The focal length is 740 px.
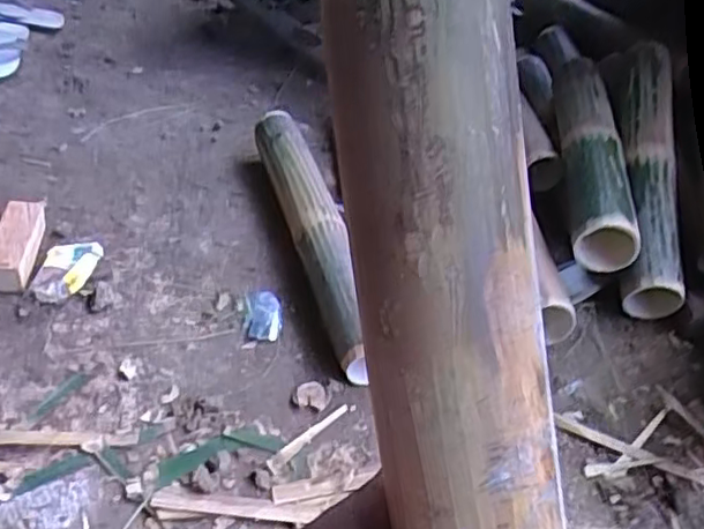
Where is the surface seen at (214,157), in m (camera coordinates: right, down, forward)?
(-0.231, -0.179, 1.248)

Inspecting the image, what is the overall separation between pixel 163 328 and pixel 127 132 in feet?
1.947

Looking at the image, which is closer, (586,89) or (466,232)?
(466,232)

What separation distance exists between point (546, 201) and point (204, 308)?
56.9cm

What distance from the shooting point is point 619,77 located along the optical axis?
1.231 m

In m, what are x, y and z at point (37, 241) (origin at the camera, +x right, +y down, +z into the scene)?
(-0.428, -0.031, 1.013)

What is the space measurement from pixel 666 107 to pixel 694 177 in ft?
0.481

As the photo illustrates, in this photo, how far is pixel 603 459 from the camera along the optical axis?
0.784 metres

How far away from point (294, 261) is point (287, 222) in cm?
7.3

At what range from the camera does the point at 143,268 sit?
0.998m

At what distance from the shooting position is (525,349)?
0.261m

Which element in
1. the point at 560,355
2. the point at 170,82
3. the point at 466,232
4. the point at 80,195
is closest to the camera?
the point at 466,232

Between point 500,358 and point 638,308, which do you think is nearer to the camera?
point 500,358

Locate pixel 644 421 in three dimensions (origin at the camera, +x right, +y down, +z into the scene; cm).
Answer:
(32.9, 17.6, 83.8)

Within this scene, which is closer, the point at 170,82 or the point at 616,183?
the point at 616,183

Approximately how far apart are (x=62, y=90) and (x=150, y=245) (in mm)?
643

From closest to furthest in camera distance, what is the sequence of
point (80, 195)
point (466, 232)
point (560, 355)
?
point (466, 232), point (560, 355), point (80, 195)

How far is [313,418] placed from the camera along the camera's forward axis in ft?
2.677

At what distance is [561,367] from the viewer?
896 mm

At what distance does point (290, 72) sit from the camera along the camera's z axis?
5.436 feet

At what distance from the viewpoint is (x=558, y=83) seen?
1.403 metres

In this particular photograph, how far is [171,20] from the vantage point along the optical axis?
7.334 ft

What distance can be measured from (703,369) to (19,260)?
2.796 feet
